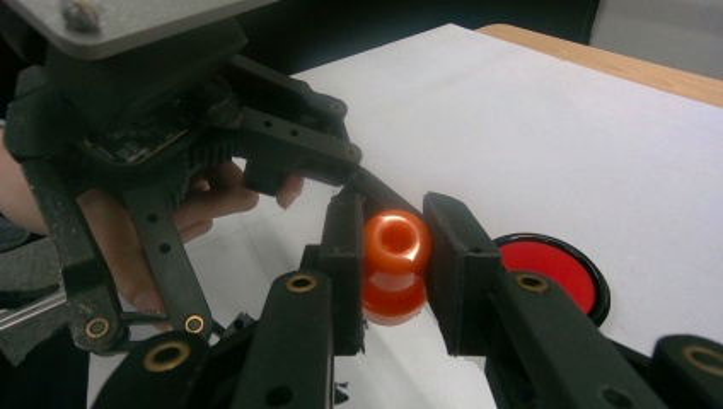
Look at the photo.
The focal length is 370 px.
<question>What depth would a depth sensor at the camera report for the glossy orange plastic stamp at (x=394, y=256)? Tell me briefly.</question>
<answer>It's 3.5 inches away.</answer>
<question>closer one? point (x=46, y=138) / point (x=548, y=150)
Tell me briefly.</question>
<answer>Point (x=46, y=138) is closer to the camera.</answer>
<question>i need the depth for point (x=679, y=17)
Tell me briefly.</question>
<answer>That's 50.1 inches.</answer>
